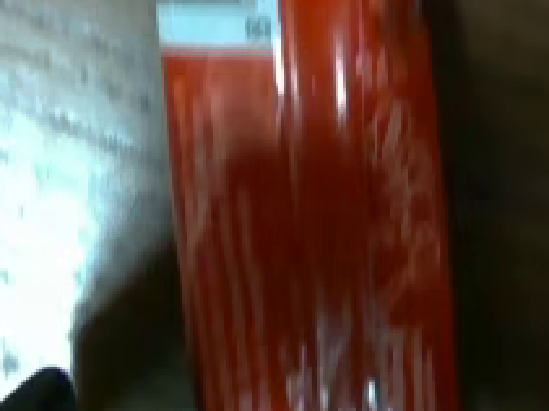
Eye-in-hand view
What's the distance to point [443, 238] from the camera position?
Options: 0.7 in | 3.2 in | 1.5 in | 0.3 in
3.2 in

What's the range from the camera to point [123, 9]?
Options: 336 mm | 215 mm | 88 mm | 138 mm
88 mm

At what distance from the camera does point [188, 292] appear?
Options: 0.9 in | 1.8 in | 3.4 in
3.4 in

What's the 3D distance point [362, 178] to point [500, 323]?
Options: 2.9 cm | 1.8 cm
2.9 cm

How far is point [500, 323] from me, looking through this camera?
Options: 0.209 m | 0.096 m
0.096 m

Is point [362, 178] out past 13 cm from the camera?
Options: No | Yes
No

